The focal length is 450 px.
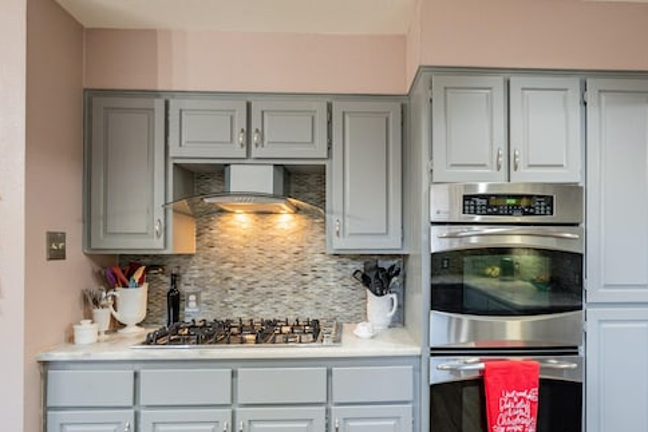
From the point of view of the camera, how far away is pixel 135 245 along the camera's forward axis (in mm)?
2499

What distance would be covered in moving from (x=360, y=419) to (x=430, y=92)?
5.09 ft

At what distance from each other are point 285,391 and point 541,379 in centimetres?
118

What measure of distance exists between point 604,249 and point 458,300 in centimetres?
74

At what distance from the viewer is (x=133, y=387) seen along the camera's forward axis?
2.09 metres

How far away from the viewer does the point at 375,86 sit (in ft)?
8.29

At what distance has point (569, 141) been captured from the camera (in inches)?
81.0

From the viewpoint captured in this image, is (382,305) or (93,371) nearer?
(93,371)

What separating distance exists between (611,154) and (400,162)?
3.34 ft

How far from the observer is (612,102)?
6.81ft

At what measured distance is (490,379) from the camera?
1921mm

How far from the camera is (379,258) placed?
2753mm

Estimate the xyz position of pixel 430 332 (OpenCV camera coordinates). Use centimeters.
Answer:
(49, 54, 201)

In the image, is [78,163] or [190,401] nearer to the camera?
[190,401]

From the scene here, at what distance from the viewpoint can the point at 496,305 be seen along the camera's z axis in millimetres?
1993

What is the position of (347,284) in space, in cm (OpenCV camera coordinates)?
(15, 42, 276)

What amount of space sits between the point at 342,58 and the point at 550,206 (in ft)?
4.47

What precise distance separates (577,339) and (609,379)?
0.26 meters

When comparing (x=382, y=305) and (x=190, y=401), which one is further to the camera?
(x=382, y=305)

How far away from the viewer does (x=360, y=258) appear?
2.77 metres

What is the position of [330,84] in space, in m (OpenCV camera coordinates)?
(0.04, -0.72, 2.54)
